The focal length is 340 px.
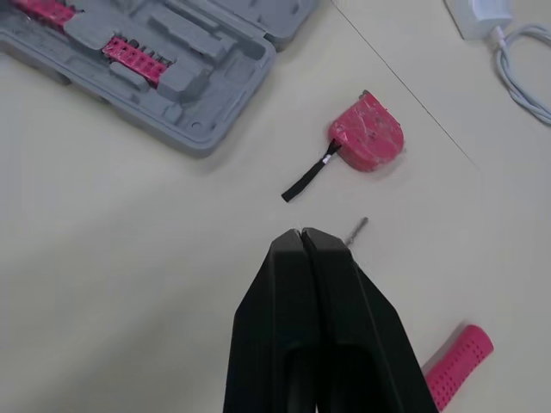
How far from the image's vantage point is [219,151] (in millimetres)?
255

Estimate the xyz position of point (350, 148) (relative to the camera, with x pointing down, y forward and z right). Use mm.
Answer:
(-47, 270, 61)

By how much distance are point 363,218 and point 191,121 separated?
0.500 ft

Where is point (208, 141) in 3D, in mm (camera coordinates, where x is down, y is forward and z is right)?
(-46, 234, -46)

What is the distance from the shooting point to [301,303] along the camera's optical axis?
0.206 feet

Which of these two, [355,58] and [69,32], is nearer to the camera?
[69,32]

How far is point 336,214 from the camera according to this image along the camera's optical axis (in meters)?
0.27

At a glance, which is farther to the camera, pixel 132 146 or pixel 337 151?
pixel 337 151

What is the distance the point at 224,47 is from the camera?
27.3 cm

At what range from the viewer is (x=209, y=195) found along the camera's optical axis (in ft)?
0.80

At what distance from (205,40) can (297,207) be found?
0.499 ft

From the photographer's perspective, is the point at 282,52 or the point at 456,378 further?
the point at 282,52

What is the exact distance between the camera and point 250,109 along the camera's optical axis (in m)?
0.27

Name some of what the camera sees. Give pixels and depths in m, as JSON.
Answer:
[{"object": "tape measure", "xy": [369, 134], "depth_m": 0.281}]

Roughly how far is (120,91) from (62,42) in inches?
2.32

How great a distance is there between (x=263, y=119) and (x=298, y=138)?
3.2cm

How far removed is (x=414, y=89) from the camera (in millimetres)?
332

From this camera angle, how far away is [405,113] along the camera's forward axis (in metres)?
0.32
